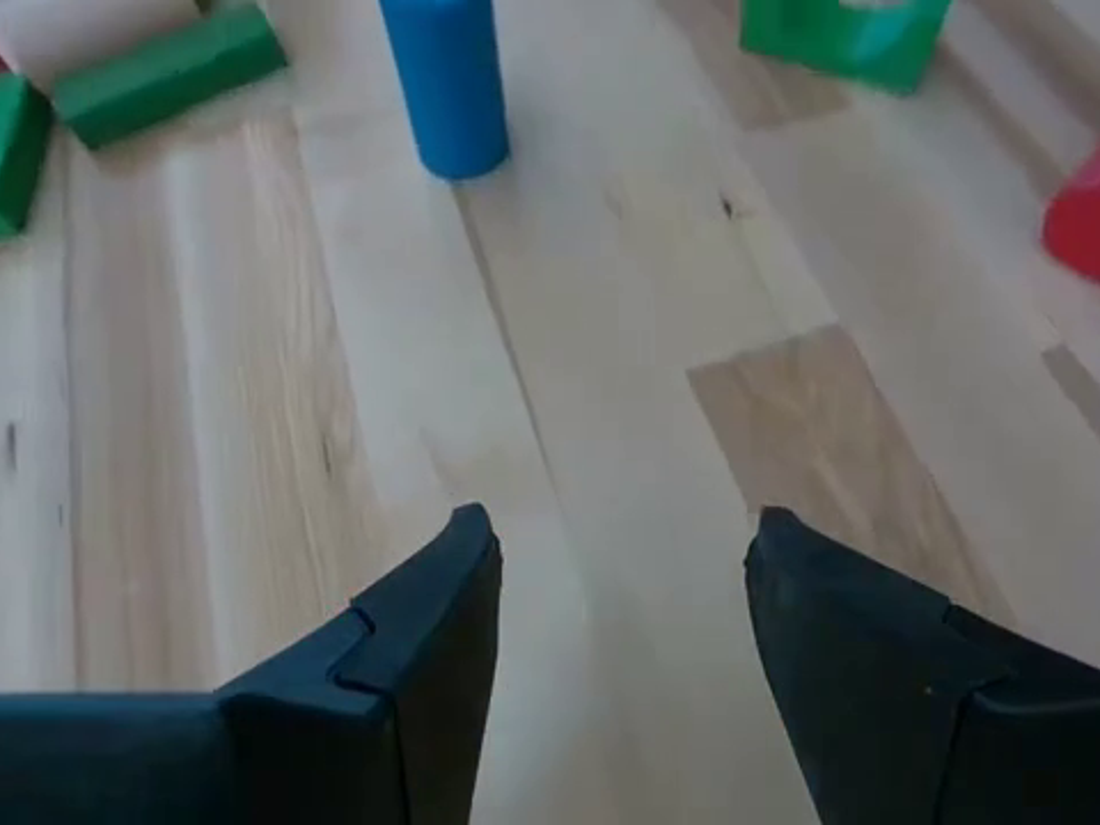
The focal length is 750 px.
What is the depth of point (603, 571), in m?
0.176
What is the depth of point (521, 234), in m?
0.223
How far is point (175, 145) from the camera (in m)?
0.249
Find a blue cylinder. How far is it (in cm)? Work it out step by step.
Position in the image: (431, 67)
Opposite edges: (405, 92), (500, 78)
Size in the image = √((500 - 405)² + (92 - 78)²) = 96 px
Physical size ≈ 2.7 cm
Depth = focal length · physical size / size in the image = 750 · 2.7 / 96 = 21.1 cm
